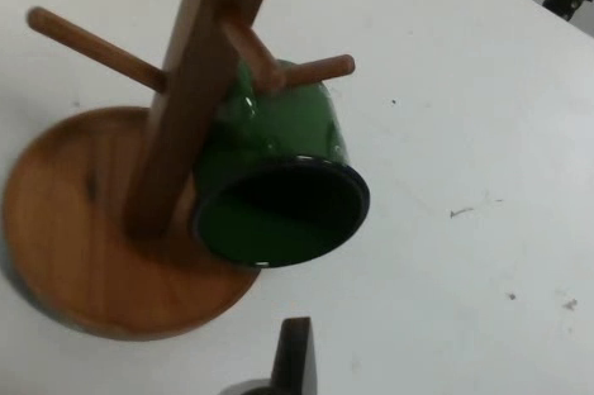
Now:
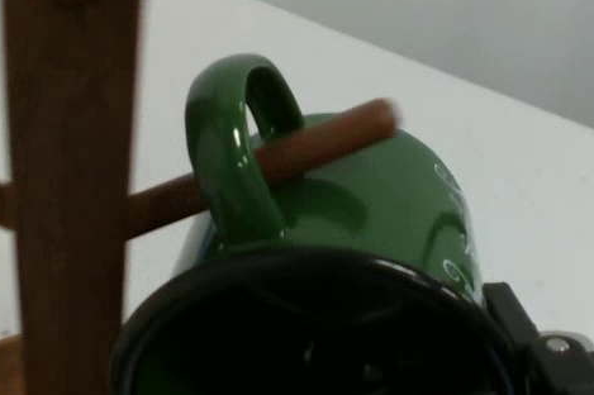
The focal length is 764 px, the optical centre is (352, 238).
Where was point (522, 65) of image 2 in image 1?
out of view
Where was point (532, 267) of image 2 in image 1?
[430, 97]
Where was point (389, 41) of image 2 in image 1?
out of view
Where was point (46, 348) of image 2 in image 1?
[165, 144]
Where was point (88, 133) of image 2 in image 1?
[213, 64]
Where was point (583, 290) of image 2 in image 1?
[460, 118]
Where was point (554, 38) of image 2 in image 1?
out of view
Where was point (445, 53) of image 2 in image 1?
out of view
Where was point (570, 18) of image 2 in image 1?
out of view
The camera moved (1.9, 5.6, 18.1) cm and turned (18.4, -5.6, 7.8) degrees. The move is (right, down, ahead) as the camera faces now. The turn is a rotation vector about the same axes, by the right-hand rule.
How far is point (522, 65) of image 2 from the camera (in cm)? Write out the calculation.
In image 1: out of view, so can't triangulate
Depth by eye ≈ 92.4 cm
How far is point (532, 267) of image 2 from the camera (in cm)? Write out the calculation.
In image 1: (430, 97)
Lens distortion: small
Corrected for the turn = (430, 97) rotated by (-18.4, 5.6, -7.8) degrees = (503, 329)
Parallax in y = 329 - 267 = 62 px
Pixels from centre = 329 - 238 = 91 px
Depth = (focal length * move down - pixels from centre * move ahead) / parallax = (764 * 5.6 - 91 * 18.1) / 62 = (4278.4 - 1647.1) / 62 = 2631.3 / 62 = 42.4 cm
